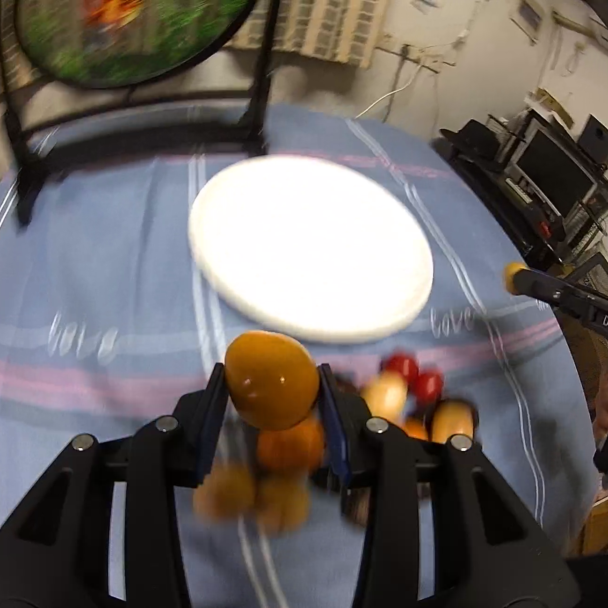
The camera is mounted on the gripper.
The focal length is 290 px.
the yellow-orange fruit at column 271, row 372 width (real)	1.4 in
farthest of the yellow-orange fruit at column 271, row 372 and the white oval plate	the white oval plate
